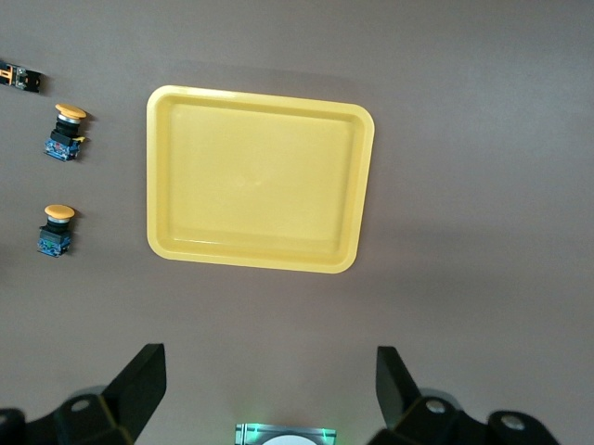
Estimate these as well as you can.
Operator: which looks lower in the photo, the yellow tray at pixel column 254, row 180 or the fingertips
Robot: the fingertips
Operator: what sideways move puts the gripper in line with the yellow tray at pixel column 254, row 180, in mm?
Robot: 56 mm to the left
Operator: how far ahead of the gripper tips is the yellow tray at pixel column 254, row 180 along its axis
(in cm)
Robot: 42.3 cm
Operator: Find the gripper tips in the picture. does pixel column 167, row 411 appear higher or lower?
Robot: lower
